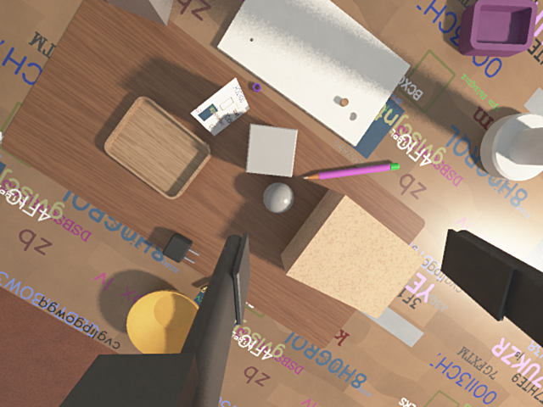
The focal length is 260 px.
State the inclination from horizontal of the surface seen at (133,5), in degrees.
90 deg
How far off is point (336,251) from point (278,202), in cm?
9.4 cm
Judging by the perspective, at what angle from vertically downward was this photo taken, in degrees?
10 deg
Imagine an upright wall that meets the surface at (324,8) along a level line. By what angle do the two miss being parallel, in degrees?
90 deg
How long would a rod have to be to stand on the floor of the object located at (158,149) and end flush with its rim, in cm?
1.0 cm
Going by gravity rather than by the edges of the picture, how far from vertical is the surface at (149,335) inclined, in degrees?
36 deg
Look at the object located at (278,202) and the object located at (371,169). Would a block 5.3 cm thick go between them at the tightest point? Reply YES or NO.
NO
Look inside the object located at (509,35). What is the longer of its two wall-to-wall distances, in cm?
6.7 cm
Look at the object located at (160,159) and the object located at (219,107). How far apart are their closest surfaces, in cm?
1.4 cm
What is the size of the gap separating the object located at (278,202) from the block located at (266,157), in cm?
1.1 cm
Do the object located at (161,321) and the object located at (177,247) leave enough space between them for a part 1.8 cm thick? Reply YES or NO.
YES
